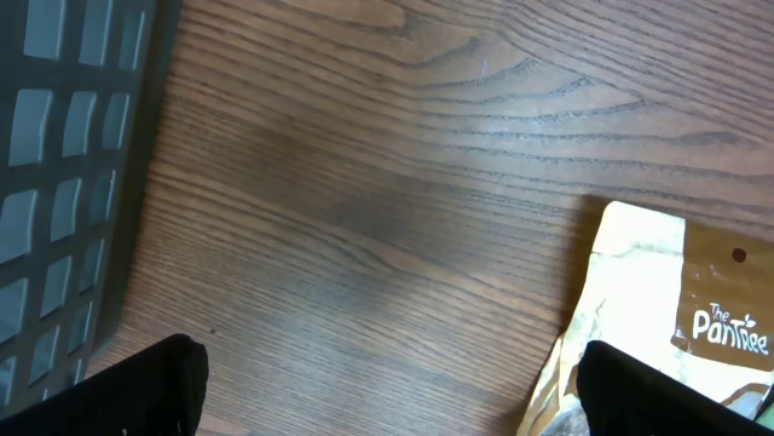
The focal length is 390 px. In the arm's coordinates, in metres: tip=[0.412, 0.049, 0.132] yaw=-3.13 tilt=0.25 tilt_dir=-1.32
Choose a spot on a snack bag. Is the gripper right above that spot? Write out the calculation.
Snack bag: at (675, 303)
Where the gripper would land: (401, 225)
Error right in the picture ≈ 0.140 m
Error up in the picture ≈ -0.028 m
Picture right, in the arm's axes = (cos(yaw), sin(yaw)) = (cos(-3.13), sin(-3.13)) = (-1.000, -0.012)
Picture up, in the arm's axes = (-sin(yaw), cos(yaw)) = (0.012, -1.000)
Move = error right × picture right + error up × picture up = 0.140 × (-1.000, -0.012) + (-0.028) × (0.012, -1.000) = (-0.140, 0.026) m
New position = tip + move = (0.412, 0.049) + (-0.140, 0.026) = (0.272, 0.075) m
Distance to move = √((-0.140)² + 0.026²) = 0.142 m
Lined up (within 0.02 m)? 0.142 ≥ 0.02, so no
